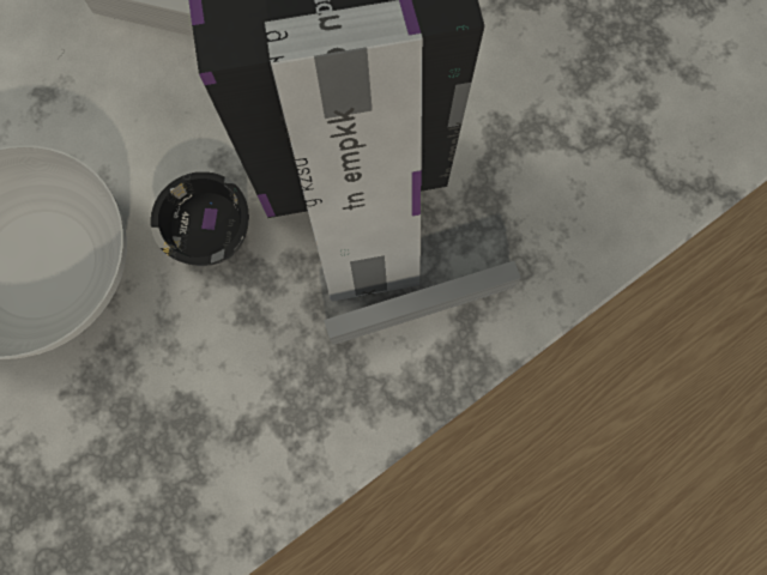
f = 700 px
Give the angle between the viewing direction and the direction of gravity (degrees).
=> 14
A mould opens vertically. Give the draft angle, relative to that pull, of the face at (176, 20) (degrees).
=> 0
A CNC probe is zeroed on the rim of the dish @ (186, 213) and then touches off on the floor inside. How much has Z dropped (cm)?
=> 1.4
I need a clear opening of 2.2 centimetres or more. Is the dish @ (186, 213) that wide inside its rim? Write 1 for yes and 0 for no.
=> 1
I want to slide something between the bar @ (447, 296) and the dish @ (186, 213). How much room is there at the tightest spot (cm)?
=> 6.5
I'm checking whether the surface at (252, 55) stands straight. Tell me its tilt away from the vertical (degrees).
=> 90
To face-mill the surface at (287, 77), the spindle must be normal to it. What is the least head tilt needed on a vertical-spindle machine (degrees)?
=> 77
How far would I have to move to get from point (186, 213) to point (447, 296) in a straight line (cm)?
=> 16.0
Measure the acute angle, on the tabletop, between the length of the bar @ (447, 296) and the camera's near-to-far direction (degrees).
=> 72
